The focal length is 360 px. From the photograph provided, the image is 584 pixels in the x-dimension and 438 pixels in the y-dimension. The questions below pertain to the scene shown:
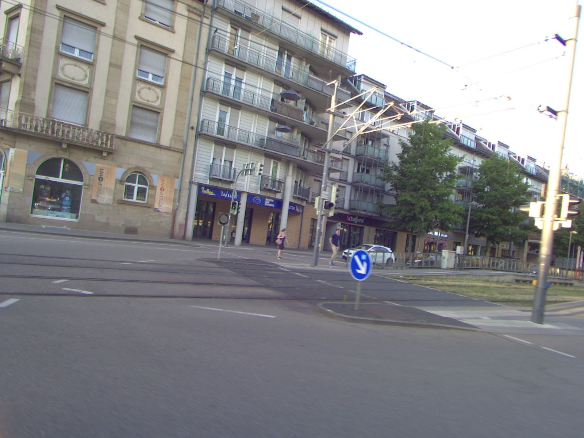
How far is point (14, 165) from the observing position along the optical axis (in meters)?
19.5

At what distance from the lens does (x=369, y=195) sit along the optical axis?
3910 cm

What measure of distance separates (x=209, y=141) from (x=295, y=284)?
681 inches

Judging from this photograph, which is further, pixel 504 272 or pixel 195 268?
pixel 504 272

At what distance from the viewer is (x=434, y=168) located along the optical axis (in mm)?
31621

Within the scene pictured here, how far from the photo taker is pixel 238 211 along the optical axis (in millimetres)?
27005

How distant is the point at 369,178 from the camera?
121 ft

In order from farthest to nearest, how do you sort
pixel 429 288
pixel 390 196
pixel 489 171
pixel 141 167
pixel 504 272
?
pixel 489 171, pixel 390 196, pixel 504 272, pixel 141 167, pixel 429 288

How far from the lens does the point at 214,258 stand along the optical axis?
1575 centimetres

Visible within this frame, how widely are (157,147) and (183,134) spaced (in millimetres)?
1882

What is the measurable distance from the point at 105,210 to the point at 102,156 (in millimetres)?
3023

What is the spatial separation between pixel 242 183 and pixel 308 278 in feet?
51.2

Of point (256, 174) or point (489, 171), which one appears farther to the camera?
point (489, 171)

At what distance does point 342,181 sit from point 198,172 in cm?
1658

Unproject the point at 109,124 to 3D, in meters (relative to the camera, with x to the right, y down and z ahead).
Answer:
(-10.74, -5.36, 21.93)

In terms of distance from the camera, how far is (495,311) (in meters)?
10.0

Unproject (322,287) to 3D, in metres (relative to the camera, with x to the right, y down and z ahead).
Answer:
(0.92, 1.97, 10.71)

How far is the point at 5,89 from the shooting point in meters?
21.7

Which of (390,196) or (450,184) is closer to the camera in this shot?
(450,184)

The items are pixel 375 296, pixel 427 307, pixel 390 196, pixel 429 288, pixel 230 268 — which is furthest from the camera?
pixel 390 196

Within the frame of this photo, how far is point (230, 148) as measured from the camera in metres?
26.0

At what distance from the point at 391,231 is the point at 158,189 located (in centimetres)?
2669

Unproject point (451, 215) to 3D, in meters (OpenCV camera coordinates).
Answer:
(14.71, -0.31, 32.51)
